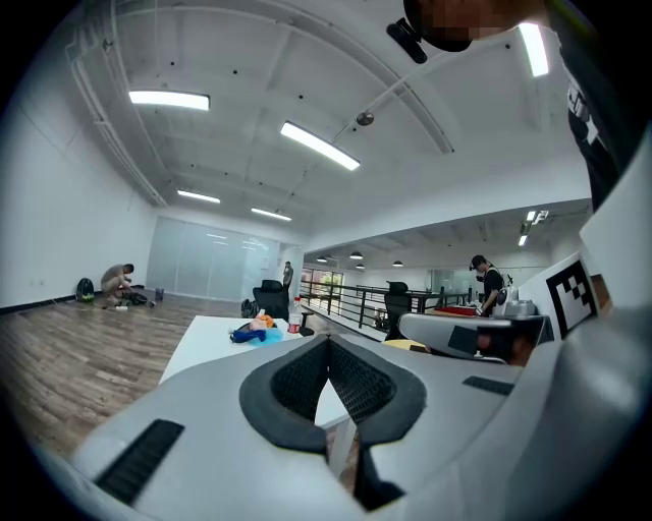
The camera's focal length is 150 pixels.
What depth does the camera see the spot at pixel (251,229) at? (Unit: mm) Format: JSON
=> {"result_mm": 5158}
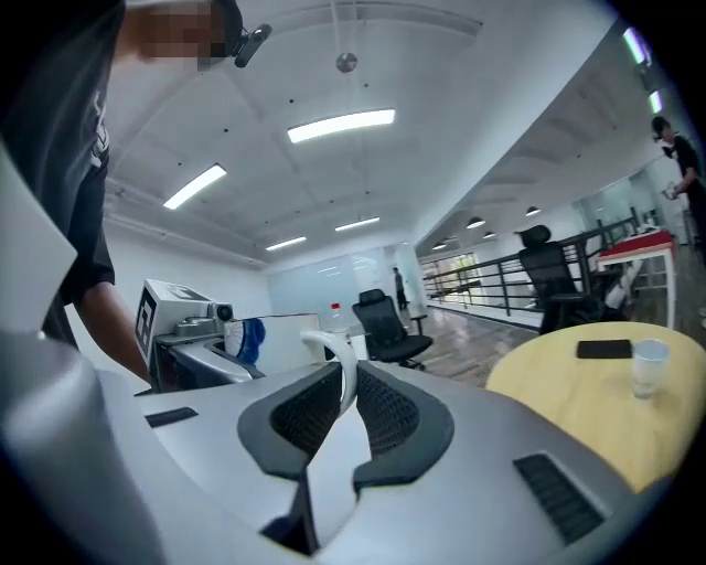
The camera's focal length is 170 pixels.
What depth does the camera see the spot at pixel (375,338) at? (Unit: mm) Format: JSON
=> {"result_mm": 1750}
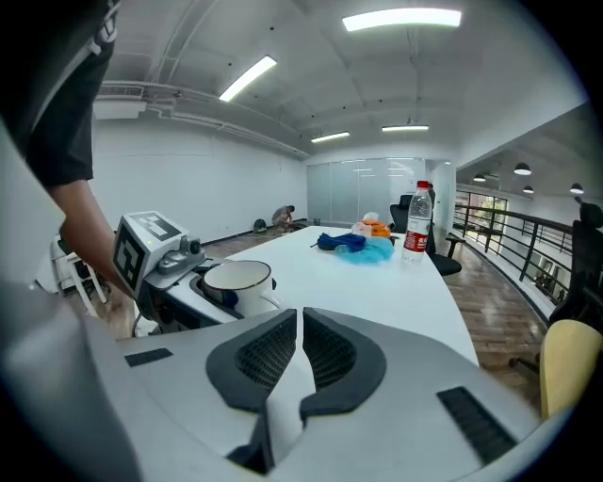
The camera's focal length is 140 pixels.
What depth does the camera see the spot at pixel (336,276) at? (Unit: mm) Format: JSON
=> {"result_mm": 321}
